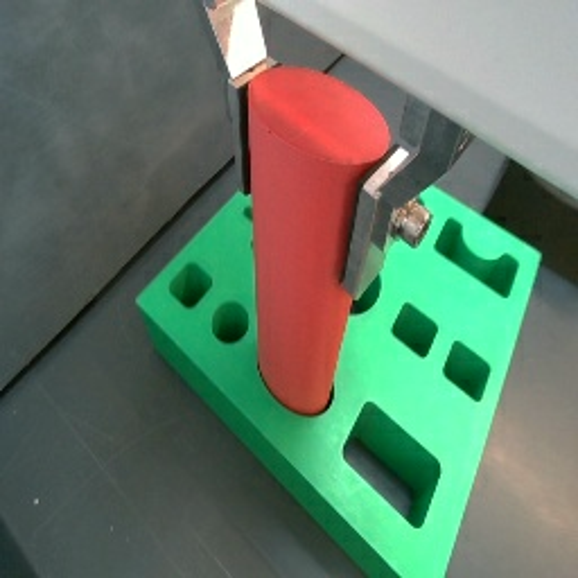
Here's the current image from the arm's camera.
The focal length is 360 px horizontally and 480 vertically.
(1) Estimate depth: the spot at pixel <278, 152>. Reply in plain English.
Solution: The camera is 12.0 centimetres from the spot at pixel <278, 152>.
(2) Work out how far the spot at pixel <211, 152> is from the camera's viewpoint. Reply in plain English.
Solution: About 39.5 centimetres from the camera.
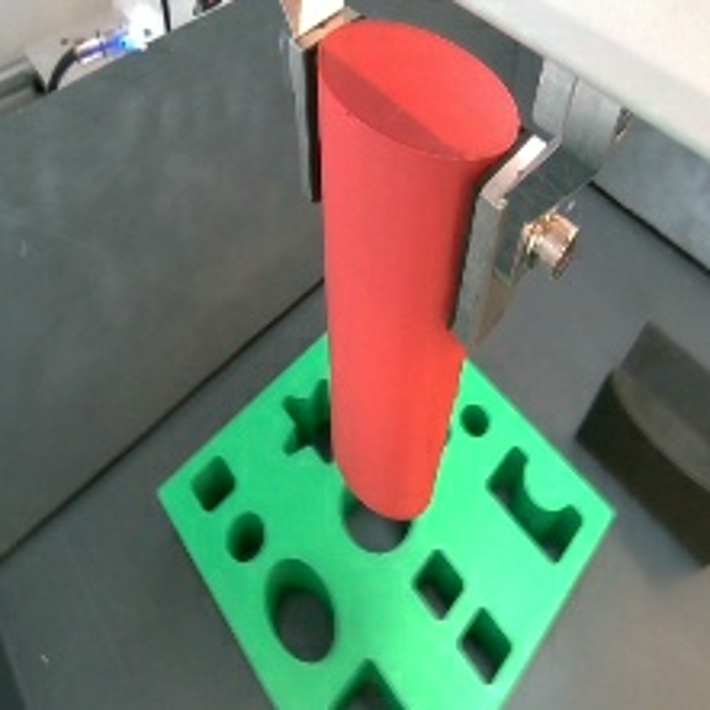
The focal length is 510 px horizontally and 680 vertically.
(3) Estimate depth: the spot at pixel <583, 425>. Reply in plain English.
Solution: The camera is 42.6 centimetres from the spot at pixel <583, 425>.
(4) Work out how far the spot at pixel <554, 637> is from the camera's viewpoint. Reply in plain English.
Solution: About 36.6 centimetres from the camera.
